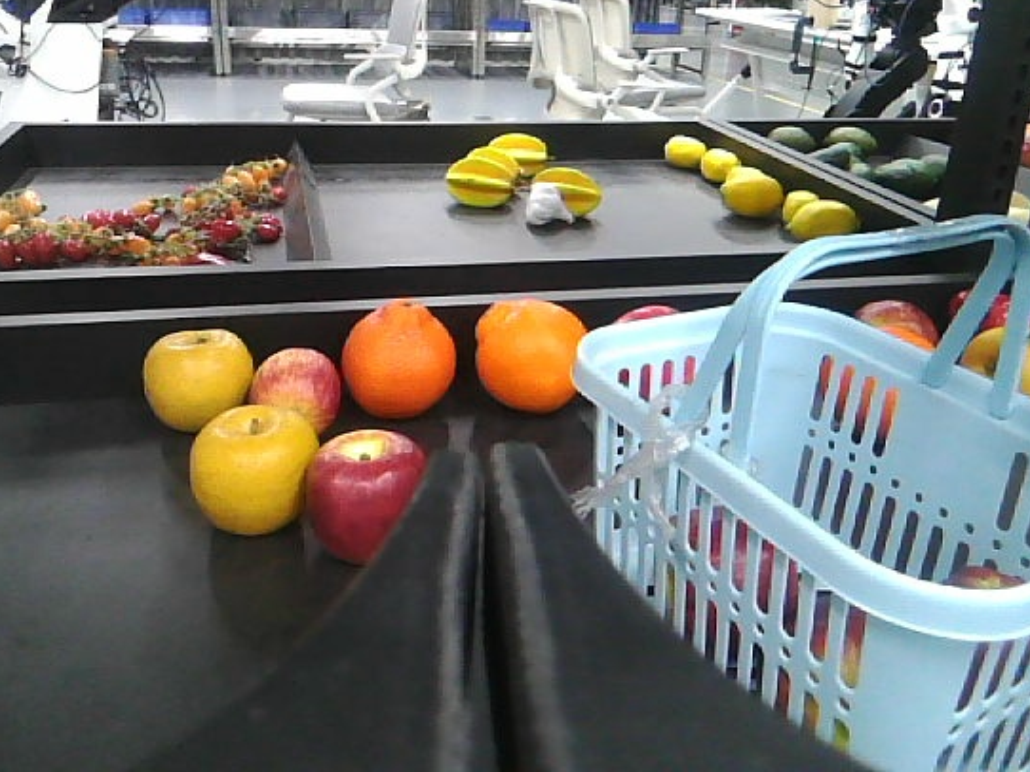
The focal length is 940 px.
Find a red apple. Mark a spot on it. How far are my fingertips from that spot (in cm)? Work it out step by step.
Where the fingertips would meet: at (488, 510), depth: about 12.0 cm
Red apple: at (363, 476), depth: about 56.5 cm
Forward = object depth - fingertip depth = 56.5 - 12.0 = 44.5 cm
Right of the fingertips: about -7.4 cm
Down from the fingertips: about 9.0 cm
Distance = sqrt(forward^2 + right^2 + down^2) = sqrt(44.5^2 + (-7.4)^2 + 9.0^2) = 46.0 cm
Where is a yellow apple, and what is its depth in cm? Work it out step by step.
Pixel: (198, 367)
Edge pixels: (143, 380), (249, 380)
Span in the image = 249 - 143 = 106 px
Physical span: about 7.8 cm
Depth = focal length * physical span / span in the image = 940 * 7.8 / 106 = 69.2 cm
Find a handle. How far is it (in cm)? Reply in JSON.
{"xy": [1013, 259], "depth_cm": 47.4}
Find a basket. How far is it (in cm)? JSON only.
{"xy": [854, 466], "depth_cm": 58.2}
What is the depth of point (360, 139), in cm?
156.8
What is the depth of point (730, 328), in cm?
41.1
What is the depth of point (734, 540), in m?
0.430
